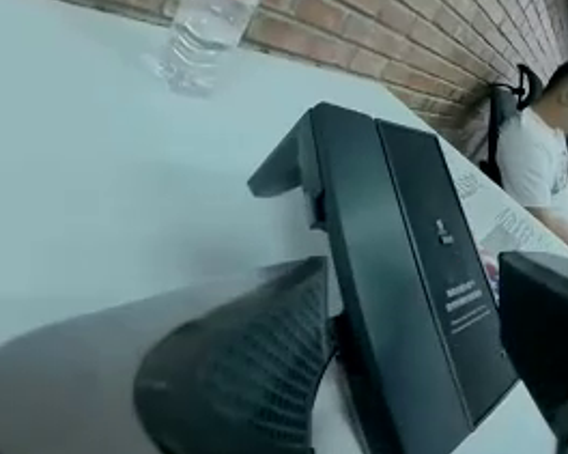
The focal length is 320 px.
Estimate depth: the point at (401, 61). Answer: About 644 mm
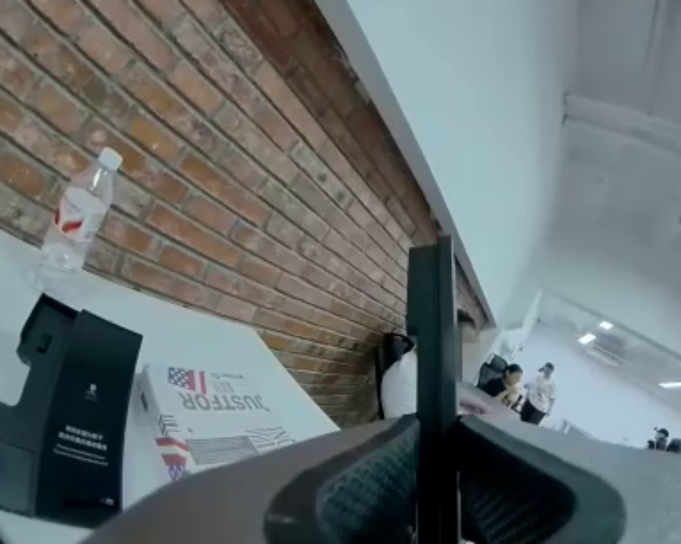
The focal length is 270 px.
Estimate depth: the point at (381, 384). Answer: About 980 mm
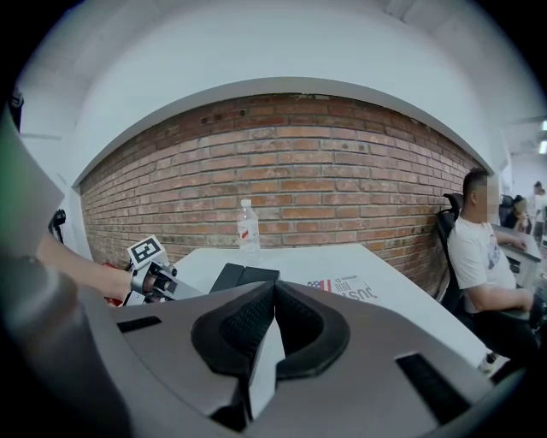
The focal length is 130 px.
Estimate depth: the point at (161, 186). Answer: About 565 mm
